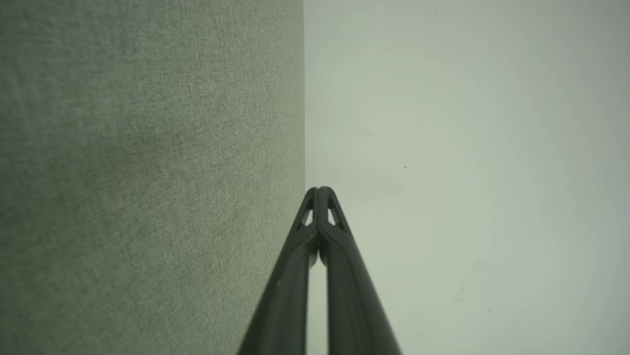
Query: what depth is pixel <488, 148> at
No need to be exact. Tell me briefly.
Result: Pixel <488, 148> sits about 41 cm away.
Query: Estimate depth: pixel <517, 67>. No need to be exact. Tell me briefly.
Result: The depth is 37 cm.
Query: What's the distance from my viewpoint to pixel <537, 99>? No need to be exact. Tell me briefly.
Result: Pixel <537, 99> sits about 38 cm away.
